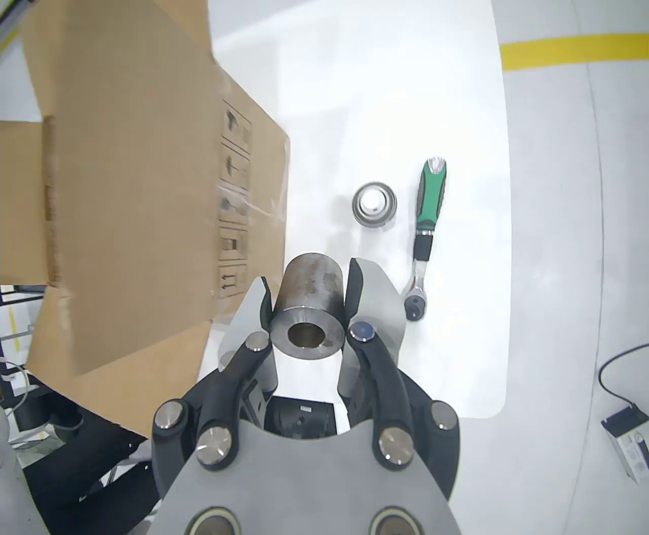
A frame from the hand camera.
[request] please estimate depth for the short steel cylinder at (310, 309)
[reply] approx. 104 mm
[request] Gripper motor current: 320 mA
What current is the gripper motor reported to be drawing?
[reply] The gripper motor is drawing 320 mA.
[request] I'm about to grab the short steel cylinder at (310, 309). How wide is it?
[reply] approx. 31 mm
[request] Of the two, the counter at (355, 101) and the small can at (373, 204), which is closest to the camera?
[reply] the small can
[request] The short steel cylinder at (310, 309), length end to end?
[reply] approx. 53 mm
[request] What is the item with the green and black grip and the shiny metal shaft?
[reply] It is a ratchet wrench.
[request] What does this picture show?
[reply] A robot gripper holds a hollow metal cylinder over a white surface, with an open cardboard box, a round metal part and a green-handled tool nearby.
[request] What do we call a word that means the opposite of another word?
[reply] An antonym
